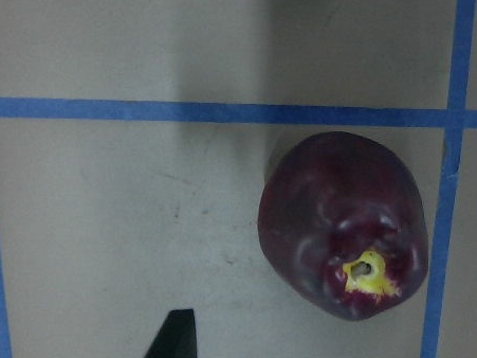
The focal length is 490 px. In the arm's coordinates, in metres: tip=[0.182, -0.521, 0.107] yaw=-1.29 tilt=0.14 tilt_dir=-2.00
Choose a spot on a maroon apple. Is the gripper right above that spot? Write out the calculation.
Maroon apple: pixel (342, 227)
Where the gripper would land: (328, 273)
Offset right in the picture ≈ 0.005 m
Offset up in the picture ≈ 0.018 m
Picture right, in the arm's axes = (cos(yaw), sin(yaw)) = (cos(-1.29), sin(-1.29)) = (0.277, -0.961)
Picture up, in the arm's axes = (-sin(yaw), cos(yaw)) = (0.961, 0.277)
Move = offset right × picture right + offset up × picture up = 0.005 × (0.277, -0.961) + 0.018 × (0.961, 0.277) = (0.019, 0.000) m
Target = tip + move = (0.182, -0.521) + (0.019, 0.000) = (0.201, -0.521) m
Length of the move = √(0.019² + 0.000²) = 0.019 m
Lined up (within 0.02 m)? 0.019 < 0.02, so yes
